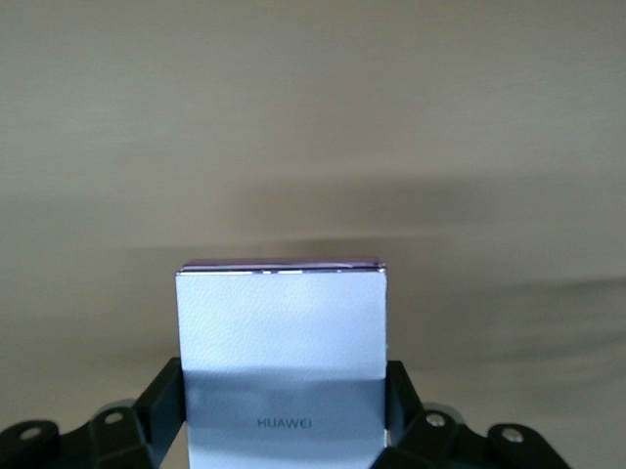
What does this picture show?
A black gripper is holding a pale, textured, square-looking Huawei device, which looks like a folded phone, in front of a plain beige-grey surface.
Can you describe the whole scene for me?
Two black gripper fingers come in from the lower left and lower right and hold a pale bluish-white object with a leathery texture, a shiny dark edge along its top and the word HUAWEI on its face. A shadow falls across the lower part of the object. Behind it is a plain, blurry beige-grey surface with soft darker shadows and nothing else clearly visible on it.
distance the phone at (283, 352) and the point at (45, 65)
Approximately 20.1 centimetres.
